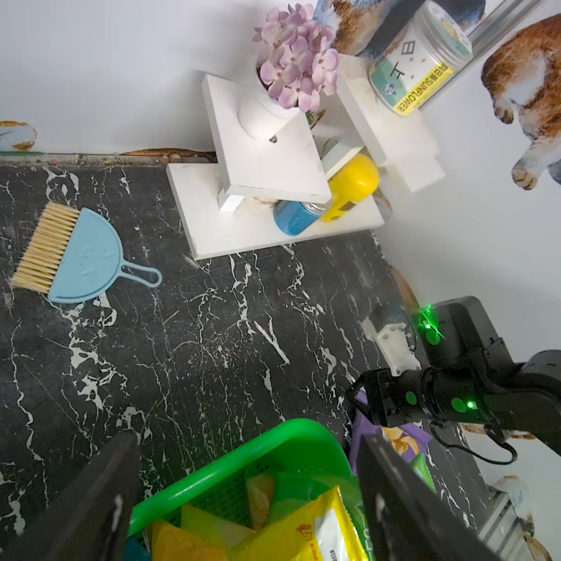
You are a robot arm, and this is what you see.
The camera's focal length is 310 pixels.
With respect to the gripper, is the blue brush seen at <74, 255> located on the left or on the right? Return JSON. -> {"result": "left"}
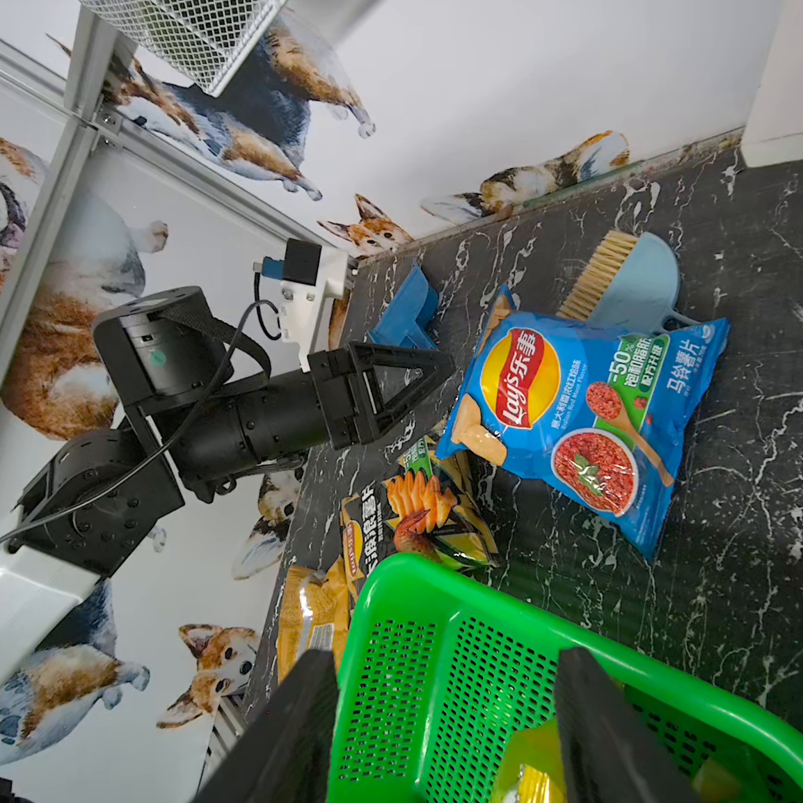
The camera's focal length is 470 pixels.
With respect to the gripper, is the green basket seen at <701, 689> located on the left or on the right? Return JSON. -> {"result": "right"}
